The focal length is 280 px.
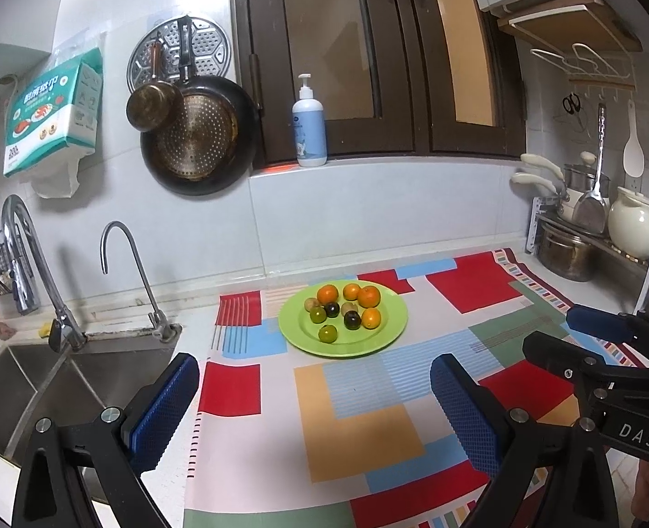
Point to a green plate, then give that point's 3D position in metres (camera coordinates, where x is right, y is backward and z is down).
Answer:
(386, 331), at (0.097, -0.424, 0.105)

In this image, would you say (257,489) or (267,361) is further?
(267,361)

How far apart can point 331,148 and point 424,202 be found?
8.93 inches

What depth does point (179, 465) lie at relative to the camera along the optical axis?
0.231 m

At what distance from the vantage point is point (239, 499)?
20.1 centimetres

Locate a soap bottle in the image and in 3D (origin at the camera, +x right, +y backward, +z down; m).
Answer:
(308,124), at (-0.027, -0.474, -0.257)

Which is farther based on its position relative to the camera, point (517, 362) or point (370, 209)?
point (370, 209)

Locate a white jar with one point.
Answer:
(629, 221)

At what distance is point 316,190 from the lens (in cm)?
52.4

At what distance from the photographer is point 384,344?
0.390 meters

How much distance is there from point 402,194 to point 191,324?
0.499 m

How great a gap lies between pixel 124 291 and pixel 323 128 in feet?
1.833

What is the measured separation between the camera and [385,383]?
0.343 meters

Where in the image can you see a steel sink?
(43, 390)

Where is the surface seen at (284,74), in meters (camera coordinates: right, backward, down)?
(-0.077, -0.477, -0.387)

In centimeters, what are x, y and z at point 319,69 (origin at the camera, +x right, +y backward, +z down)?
(-0.7, -49.9, -41.8)

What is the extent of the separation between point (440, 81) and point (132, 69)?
2.155 ft

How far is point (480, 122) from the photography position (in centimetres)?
58.8

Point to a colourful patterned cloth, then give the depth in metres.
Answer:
(354, 428), 0.284 metres

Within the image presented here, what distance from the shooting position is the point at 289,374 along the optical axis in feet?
1.225

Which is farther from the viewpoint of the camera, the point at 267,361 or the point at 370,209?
the point at 370,209

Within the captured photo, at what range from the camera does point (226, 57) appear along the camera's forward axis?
385 mm
